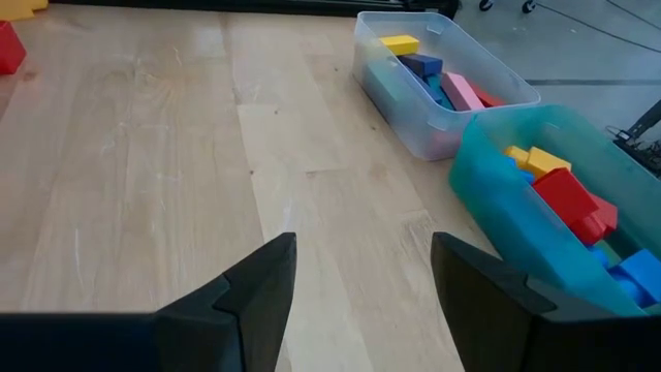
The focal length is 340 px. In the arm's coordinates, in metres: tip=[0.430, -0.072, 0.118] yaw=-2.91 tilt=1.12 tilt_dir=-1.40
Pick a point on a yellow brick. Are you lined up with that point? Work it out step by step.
Yellow brick: at (403, 44)
Going straight down, the gripper lands at: (325, 360)
Gap right in the picture ≈ 0.081 m
Gap up in the picture ≈ 0.330 m
Picture right, in the arm's axes = (cos(yaw), sin(yaw)) = (cos(-2.91), sin(-2.91)) = (-0.973, -0.230)
Picture up, in the arm's axes = (-sin(yaw), cos(yaw)) = (0.230, -0.973)
Move = gap right * picture right + gap up * picture up = 0.081 * (-0.973, -0.230) + 0.330 * (0.230, -0.973) = (-0.003, -0.340) m
Target = tip + move = (0.430, -0.072) + (-0.003, -0.340) = (0.427, -0.412) m
Length of the move = sqrt((-0.003)^2 + (-0.340)^2) = 0.340 m
Lined up (within 0.02 m)? 0.340 >= 0.02, so no
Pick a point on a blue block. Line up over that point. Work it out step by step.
Blue block: at (426, 65)
Going straight down, the gripper lands at: (325, 360)
Gap right in the picture ≈ 0.099 m
Gap up in the picture ≈ 0.287 m
Picture right, in the arm's axes = (cos(yaw), sin(yaw)) = (cos(-2.91), sin(-2.91)) = (-0.973, -0.230)
Picture up, in the arm's axes = (-sin(yaw), cos(yaw)) = (0.230, -0.973)
Move = gap right * picture right + gap up * picture up = 0.099 * (-0.973, -0.230) + 0.287 * (0.230, -0.973) = (-0.030, -0.302) m
Target = tip + move = (0.430, -0.072) + (-0.030, -0.302) = (0.400, -0.374) m
Length of the move = sqrt((-0.030)^2 + (-0.302)^2) = 0.303 m
Lined up to begin with (within 0.02 m)? 0.303 >= 0.02, so no
